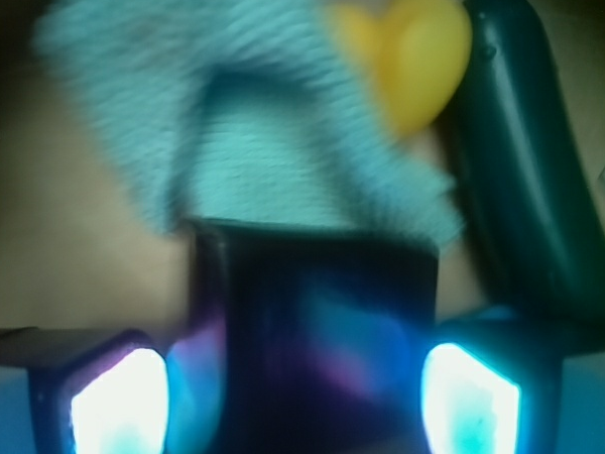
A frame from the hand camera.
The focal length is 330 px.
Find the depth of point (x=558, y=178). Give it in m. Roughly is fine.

About 0.08 m

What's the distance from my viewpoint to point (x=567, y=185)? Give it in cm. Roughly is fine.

About 8 cm

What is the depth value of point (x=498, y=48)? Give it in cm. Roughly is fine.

About 8 cm

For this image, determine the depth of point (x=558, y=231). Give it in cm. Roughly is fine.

About 8 cm

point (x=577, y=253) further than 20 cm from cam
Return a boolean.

False

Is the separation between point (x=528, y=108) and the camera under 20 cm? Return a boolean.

True

